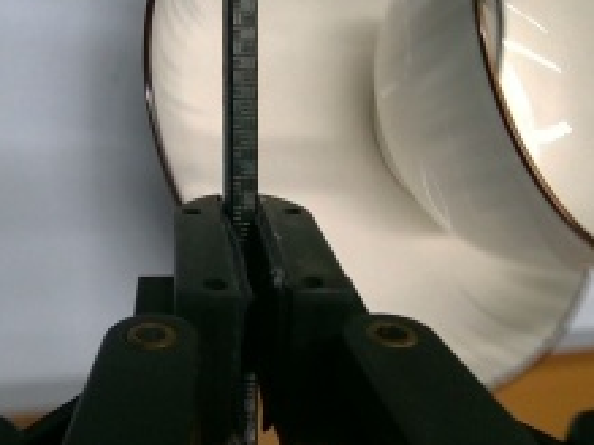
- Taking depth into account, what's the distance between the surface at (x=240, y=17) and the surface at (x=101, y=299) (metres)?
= 0.092
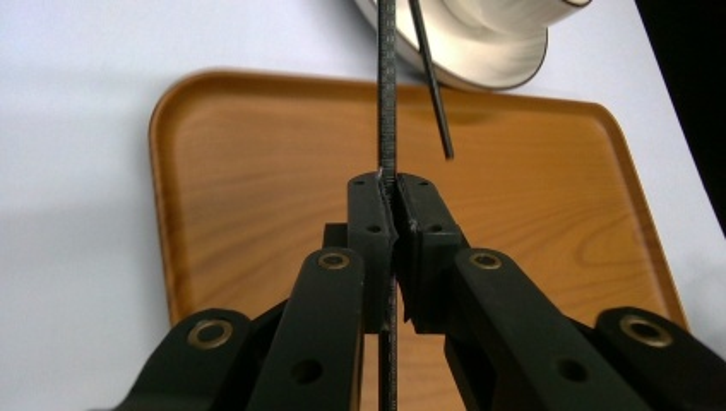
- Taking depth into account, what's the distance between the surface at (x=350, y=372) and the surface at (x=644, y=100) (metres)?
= 0.510
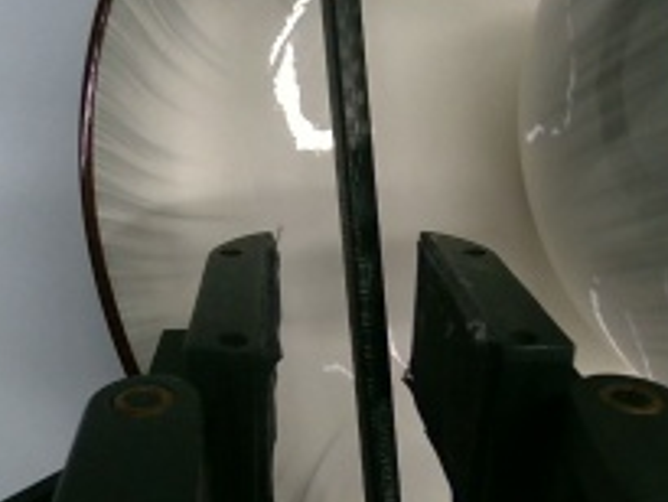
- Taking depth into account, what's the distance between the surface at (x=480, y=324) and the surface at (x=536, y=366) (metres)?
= 0.008
